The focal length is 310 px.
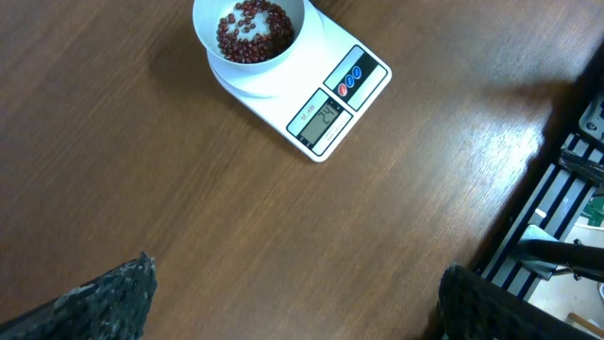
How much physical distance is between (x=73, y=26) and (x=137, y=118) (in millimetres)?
162

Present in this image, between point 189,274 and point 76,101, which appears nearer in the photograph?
point 189,274

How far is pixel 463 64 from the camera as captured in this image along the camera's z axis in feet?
1.332

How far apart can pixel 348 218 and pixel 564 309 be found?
11.06 inches

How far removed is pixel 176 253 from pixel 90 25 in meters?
0.331

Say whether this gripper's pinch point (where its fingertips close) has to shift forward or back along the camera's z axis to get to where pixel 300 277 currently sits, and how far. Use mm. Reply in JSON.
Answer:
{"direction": "forward", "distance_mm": 277}

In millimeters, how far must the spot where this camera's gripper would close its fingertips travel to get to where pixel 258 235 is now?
292

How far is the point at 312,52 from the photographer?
1.228ft

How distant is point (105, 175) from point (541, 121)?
0.569 meters

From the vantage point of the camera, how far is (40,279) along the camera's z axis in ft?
1.221

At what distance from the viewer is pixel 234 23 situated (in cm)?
36.6

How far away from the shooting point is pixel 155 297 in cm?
37.0

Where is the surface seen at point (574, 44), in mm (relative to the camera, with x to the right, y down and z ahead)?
(367, -169, 410)

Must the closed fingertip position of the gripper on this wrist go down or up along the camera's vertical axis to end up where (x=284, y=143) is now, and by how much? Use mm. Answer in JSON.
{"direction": "up", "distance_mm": 69}

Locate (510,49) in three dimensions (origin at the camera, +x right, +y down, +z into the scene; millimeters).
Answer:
(280, -163, 409)

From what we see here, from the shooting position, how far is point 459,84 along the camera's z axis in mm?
402

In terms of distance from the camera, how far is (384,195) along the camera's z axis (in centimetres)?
38.5

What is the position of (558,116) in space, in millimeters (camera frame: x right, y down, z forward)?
(336, -70, 398)

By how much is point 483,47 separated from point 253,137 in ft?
1.087

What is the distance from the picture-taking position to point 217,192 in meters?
0.385

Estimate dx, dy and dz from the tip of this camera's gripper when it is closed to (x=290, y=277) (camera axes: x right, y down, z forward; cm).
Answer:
(-1.4, 9.6, 27.7)

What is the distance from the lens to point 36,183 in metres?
0.387

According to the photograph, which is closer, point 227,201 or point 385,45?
point 227,201

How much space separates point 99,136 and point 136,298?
15.20 inches

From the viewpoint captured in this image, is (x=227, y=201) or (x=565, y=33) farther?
(x=565, y=33)
